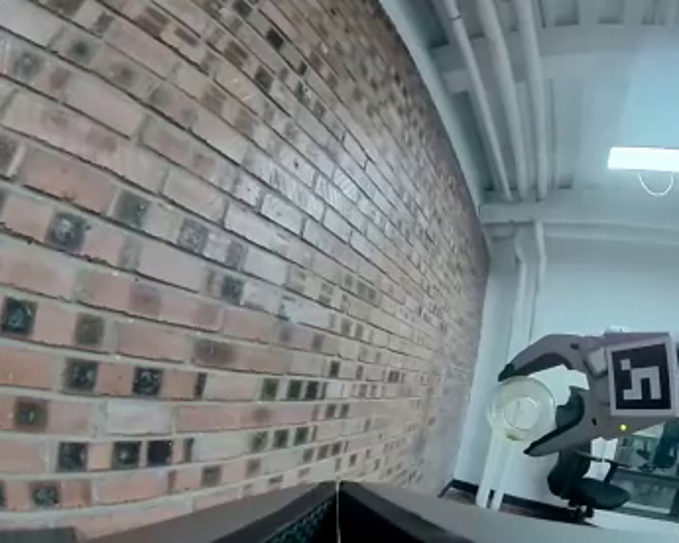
Point (455, 376) nearer to the lens than point (422, 266)? True or false?
false
depth of point (355, 300)
Round it.
85 cm
Please tell me whether point (272, 264) or point (451, 233) is farther from the camera.
point (451, 233)
which one is more distant point (532, 337) or point (587, 219)
point (532, 337)
Compute the norm of the vector from point (532, 337) to point (451, 233). Round it.
143 cm
Work out how far point (455, 376) is from point (272, 264). Round it.
184 cm
